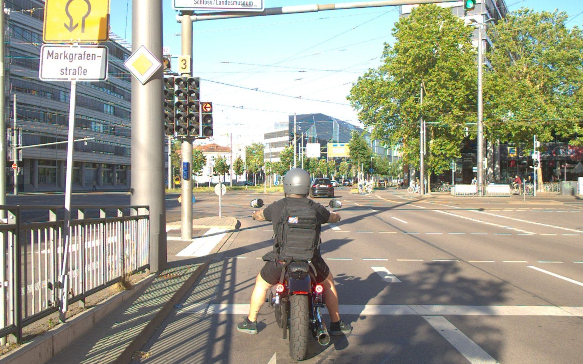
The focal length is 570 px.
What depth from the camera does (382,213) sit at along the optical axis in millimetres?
24926

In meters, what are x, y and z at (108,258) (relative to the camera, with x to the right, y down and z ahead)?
(-1.90, 0.75, 5.92)

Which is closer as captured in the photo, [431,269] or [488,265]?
[431,269]

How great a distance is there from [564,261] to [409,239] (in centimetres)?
447

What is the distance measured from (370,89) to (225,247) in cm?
5516

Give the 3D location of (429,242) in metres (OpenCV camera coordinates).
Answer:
(3.42, 1.44, 14.12)

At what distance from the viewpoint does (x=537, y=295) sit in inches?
303

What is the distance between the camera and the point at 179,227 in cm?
1690

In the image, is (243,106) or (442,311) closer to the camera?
(442,311)

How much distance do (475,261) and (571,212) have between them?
18775 millimetres

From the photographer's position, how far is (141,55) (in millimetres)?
8584

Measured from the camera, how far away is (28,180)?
76586mm

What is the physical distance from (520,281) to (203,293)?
16.0 ft

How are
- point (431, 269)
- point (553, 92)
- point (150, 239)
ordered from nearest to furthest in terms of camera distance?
point (150, 239) → point (431, 269) → point (553, 92)

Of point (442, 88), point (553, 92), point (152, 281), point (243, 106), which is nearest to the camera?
point (152, 281)

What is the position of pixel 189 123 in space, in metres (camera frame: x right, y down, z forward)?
(-2.45, -1.36, 13.77)

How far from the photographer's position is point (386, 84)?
6209cm

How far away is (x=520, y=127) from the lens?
60.3 m

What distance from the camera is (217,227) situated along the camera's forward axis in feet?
56.0

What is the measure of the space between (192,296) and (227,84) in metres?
18.7

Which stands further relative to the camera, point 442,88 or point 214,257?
point 442,88

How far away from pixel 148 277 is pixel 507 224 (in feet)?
49.6

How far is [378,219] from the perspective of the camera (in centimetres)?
2200
